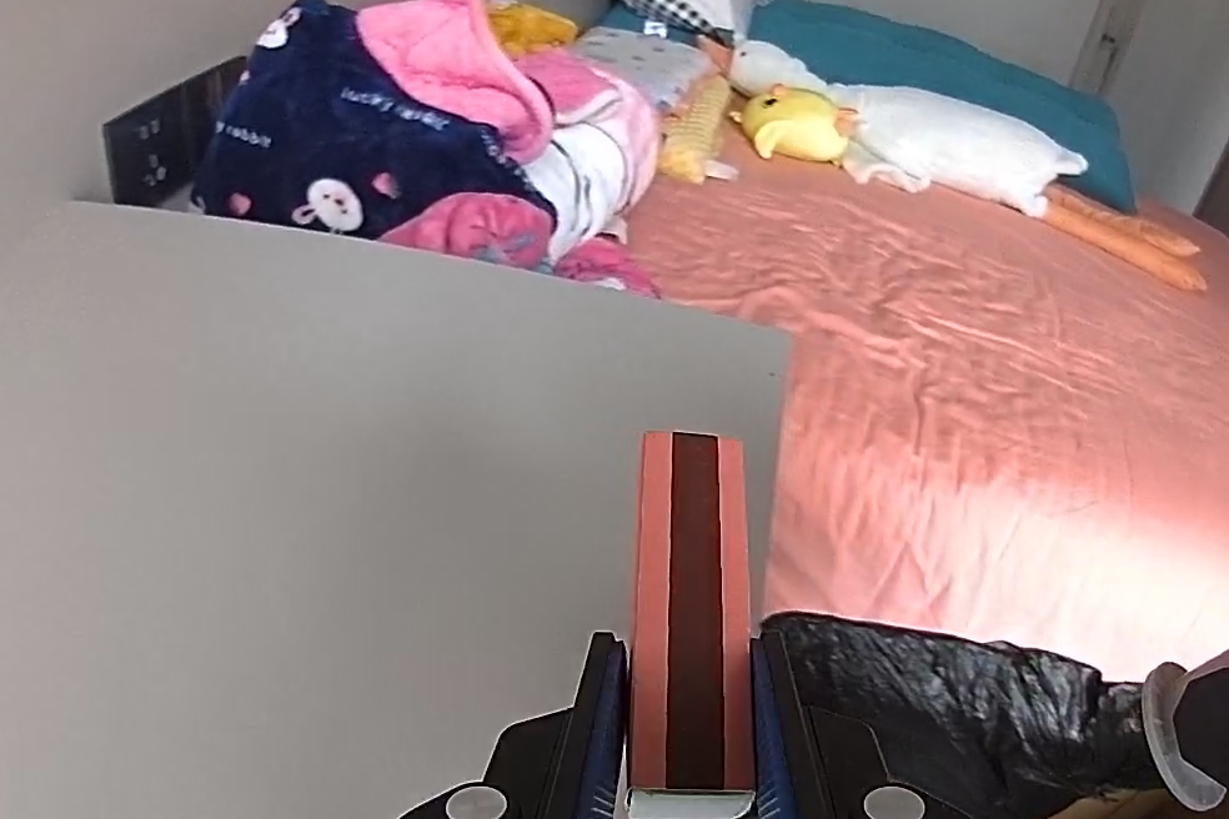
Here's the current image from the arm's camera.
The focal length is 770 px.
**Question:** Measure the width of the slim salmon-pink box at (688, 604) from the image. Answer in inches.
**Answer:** 0.7 inches

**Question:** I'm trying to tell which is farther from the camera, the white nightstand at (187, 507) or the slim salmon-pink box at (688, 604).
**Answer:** the white nightstand

